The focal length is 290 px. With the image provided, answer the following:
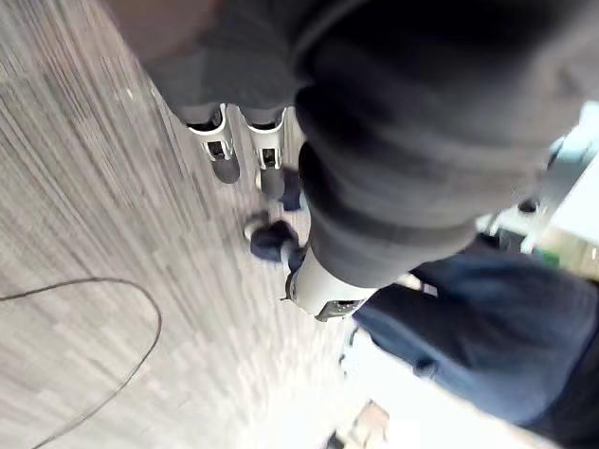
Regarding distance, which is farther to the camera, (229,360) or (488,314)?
(229,360)

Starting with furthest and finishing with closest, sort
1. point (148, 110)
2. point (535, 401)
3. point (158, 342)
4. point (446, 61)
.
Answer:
point (158, 342), point (148, 110), point (535, 401), point (446, 61)

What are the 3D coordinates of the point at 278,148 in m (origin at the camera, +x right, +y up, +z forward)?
(-0.009, 0.034, 0.128)

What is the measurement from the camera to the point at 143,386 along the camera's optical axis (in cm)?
98.6

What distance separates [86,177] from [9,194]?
4.75 inches

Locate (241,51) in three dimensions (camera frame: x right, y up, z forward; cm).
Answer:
(-1.1, 3.4, 5.8)

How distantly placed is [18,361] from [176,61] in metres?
0.918

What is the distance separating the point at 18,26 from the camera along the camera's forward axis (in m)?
0.434

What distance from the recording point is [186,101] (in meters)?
0.075

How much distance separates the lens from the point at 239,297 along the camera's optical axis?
117.4 cm

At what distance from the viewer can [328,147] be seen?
0.192 feet

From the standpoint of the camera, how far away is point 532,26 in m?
0.033

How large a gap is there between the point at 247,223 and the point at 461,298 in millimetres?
689

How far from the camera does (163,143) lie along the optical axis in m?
0.680

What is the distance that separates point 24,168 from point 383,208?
0.683 metres

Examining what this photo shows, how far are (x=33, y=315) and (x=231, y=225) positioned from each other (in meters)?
0.521

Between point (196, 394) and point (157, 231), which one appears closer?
point (157, 231)

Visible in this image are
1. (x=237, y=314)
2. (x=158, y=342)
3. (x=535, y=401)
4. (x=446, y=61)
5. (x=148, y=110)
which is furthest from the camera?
(x=237, y=314)

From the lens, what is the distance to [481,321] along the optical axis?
57.0 cm

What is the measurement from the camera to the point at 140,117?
2.035ft

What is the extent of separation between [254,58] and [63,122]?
2.113ft

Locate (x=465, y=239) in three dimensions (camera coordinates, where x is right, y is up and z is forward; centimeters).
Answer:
(4.1, -0.4, 6.9)

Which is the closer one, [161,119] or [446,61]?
[446,61]
